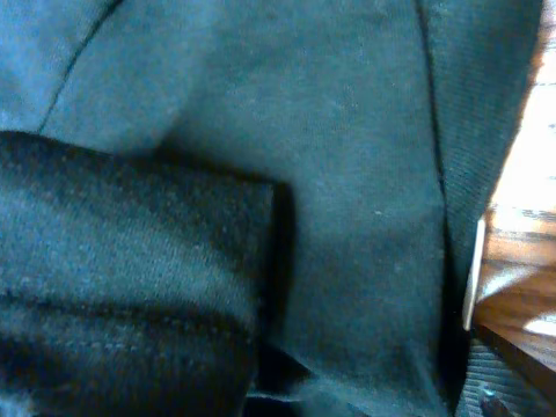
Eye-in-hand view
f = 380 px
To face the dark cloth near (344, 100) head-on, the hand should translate 0.3 centimeters to the right and 5.8 centimeters up.
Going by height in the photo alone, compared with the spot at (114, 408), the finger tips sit higher.
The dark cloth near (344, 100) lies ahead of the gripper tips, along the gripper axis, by 1.3 centimeters.
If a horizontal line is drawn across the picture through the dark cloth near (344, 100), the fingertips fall below it.
